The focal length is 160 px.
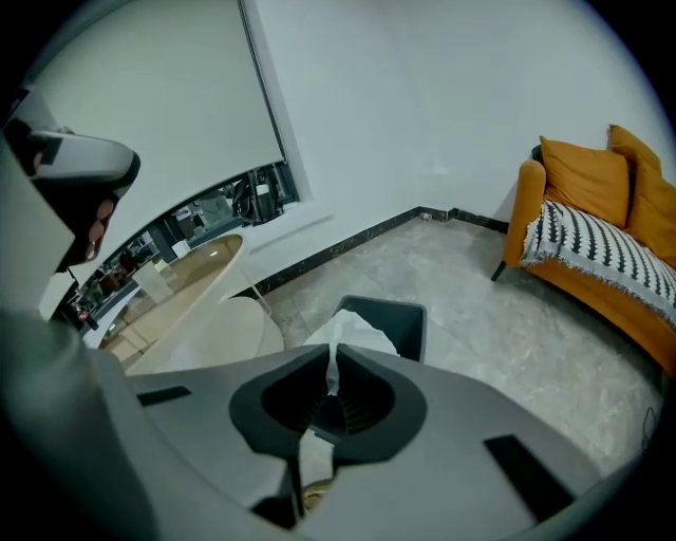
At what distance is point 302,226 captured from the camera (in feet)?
2.800

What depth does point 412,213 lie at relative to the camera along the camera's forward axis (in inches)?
49.97

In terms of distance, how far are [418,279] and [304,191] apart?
0.777m

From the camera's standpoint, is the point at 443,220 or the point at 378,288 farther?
the point at 443,220

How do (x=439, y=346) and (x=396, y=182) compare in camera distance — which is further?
(x=396, y=182)

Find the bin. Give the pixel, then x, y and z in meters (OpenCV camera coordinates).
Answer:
(410, 313), at (0.151, 0.094, 0.304)

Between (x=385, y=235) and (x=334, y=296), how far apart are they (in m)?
0.670

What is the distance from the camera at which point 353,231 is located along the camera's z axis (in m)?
1.043

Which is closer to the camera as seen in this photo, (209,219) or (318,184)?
(318,184)

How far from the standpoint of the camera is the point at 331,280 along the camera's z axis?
2.882 ft

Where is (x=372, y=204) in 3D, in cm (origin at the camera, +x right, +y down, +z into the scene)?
(24.2, -42.7, 102.5)

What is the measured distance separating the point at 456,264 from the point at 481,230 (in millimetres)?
523

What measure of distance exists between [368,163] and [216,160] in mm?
871

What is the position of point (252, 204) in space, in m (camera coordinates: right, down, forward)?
(-0.412, -0.312, 0.708)

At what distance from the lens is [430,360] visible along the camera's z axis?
1.378 feet

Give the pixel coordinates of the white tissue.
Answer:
[354,334]

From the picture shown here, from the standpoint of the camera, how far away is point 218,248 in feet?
1.779

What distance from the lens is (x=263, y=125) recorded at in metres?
0.668

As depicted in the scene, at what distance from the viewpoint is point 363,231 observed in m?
1.093
